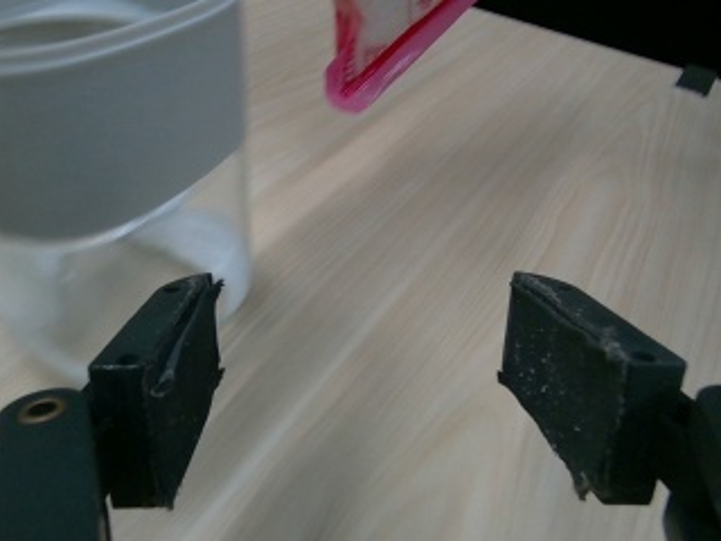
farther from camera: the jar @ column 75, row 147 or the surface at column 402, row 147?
The surface at column 402, row 147 is deeper.
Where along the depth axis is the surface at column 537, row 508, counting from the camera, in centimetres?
The depth is 14.0 centimetres.
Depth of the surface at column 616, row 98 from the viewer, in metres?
The surface at column 616, row 98 sits about 0.344 metres away.
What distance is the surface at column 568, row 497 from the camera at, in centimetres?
Roughly 14.4 centimetres from the viewpoint.
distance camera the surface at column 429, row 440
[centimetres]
That's 14.8 centimetres.
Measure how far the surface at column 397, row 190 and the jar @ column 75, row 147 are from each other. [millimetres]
Close to 165 millimetres.
